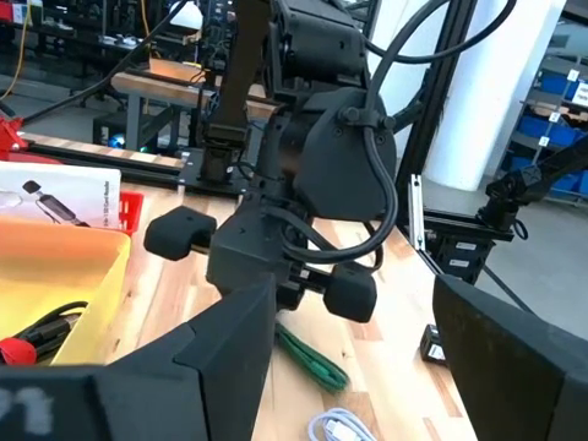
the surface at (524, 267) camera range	293.4 centimetres.
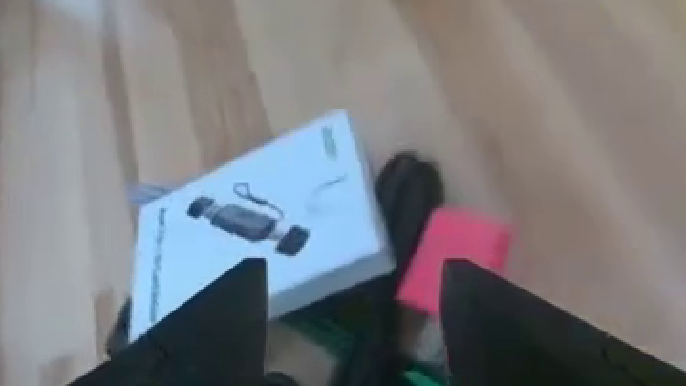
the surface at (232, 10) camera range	38.9 centimetres.
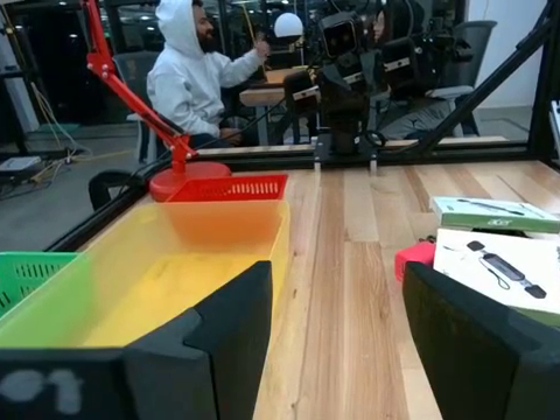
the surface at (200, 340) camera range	6.4 centimetres.
